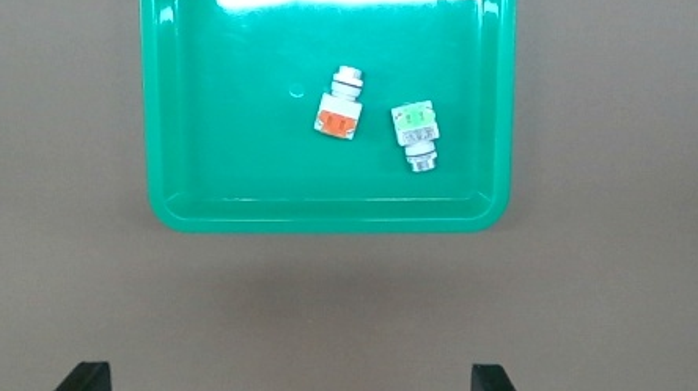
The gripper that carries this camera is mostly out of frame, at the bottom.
**What is the lateral distance, with direction, from the gripper tips to the green tray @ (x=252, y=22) (centimetres)? Reply in plain English.**
That's 6.4 cm left.

**From where this photo was taken, how far away is the green tray (centimetres)? Reply in plain English.**
About 56.4 cm.

**Homework: in the wrist camera image, how far above or below the gripper axis is the green tray (centimetres)? Reply in plain English.**
Just 14.3 cm up.

